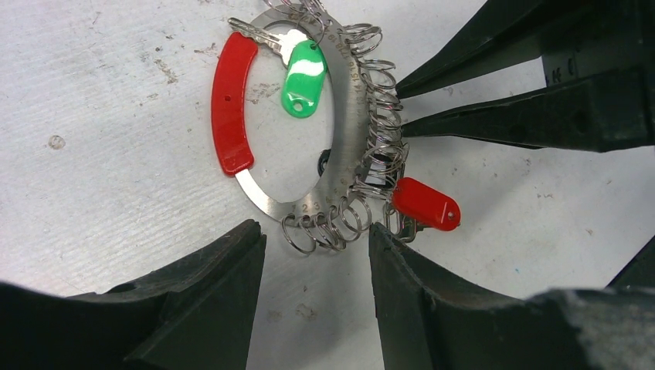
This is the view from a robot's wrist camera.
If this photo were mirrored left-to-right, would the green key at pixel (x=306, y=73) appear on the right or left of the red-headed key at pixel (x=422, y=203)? right
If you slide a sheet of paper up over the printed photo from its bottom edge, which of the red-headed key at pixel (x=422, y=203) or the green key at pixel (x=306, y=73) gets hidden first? the red-headed key
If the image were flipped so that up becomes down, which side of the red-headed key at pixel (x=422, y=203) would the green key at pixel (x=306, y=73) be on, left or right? left
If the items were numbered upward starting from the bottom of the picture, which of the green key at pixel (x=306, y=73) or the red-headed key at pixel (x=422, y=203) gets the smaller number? the red-headed key
